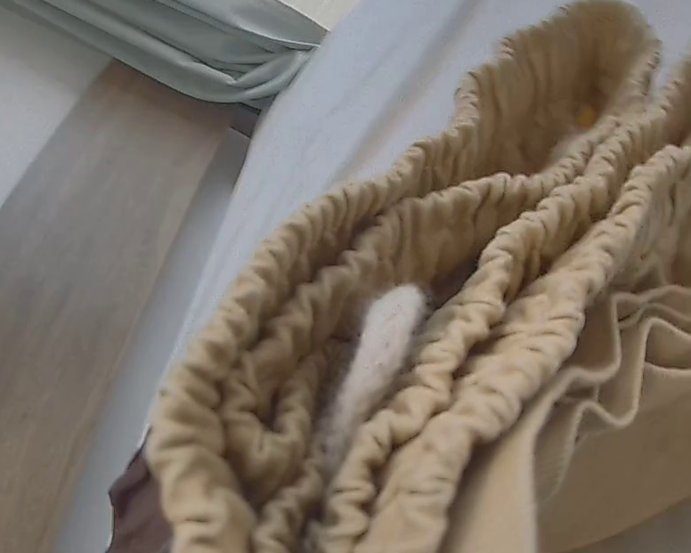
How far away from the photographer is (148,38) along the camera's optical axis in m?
1.02

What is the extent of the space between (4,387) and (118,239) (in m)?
0.41

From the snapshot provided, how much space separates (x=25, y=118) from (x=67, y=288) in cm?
47.8

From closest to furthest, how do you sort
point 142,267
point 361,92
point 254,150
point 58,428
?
1. point 361,92
2. point 58,428
3. point 142,267
4. point 254,150

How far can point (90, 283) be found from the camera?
917 millimetres

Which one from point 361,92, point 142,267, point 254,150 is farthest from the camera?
point 254,150

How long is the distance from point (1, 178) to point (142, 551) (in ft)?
3.00

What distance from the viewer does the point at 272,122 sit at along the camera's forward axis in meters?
1.11

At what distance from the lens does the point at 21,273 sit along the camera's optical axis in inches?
33.33

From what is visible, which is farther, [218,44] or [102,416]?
[218,44]

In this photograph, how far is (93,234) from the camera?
3.135 ft

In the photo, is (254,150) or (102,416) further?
(254,150)

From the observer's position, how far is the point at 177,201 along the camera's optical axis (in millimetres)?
1084

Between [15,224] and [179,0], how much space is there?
0.66 m

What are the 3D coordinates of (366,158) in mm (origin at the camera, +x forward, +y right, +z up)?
(469, 22, 122)

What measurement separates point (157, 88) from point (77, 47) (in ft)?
0.93

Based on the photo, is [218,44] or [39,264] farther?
[218,44]

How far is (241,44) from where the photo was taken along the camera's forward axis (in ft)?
3.53

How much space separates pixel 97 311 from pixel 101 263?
0.11m

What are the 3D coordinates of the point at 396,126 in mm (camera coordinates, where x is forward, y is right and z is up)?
(435, 51, 145)

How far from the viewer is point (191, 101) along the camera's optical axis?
1190 millimetres

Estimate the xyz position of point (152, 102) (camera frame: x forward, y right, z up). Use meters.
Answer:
(1.135, -0.526, 0.464)

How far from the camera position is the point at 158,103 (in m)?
1.14
